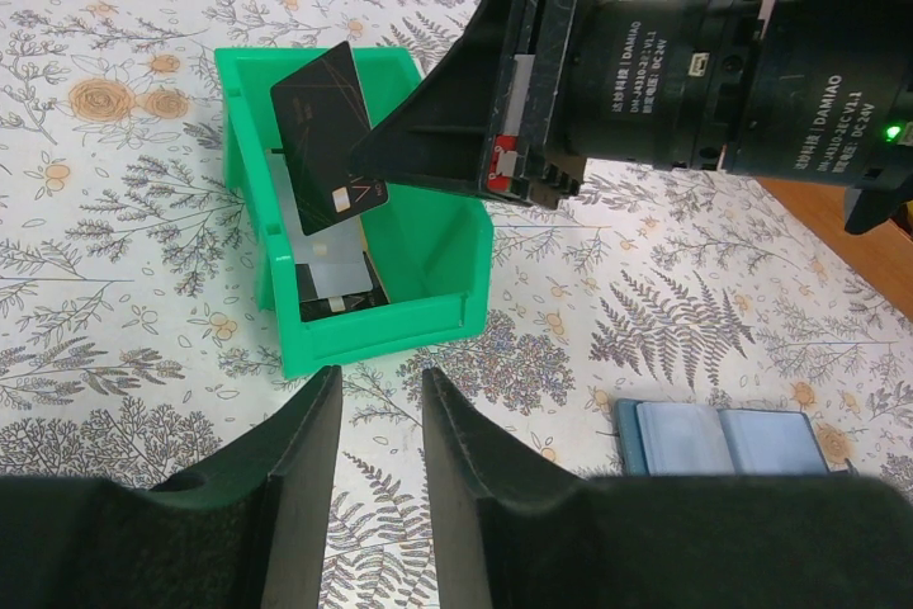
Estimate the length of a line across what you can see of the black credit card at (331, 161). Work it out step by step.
Physical span ~ 8.2 cm
Endpoints: (307, 64), (346, 218)
Span in pixels = sqrt((346 - 307)**2 + (218 - 64)**2) = 159 px
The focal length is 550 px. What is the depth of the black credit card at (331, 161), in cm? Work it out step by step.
Distance from the camera = focal length * physical span / span in pixels = 550 * 8.2 / 159 = 28.4 cm
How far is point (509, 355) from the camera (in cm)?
35.3
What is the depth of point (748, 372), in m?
0.404
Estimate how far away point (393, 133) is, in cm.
24.6
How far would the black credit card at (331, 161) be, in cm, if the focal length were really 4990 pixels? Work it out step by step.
Distance from the camera = focal length * physical span / span in pixels = 4990 * 8.2 / 159 = 257.3 cm
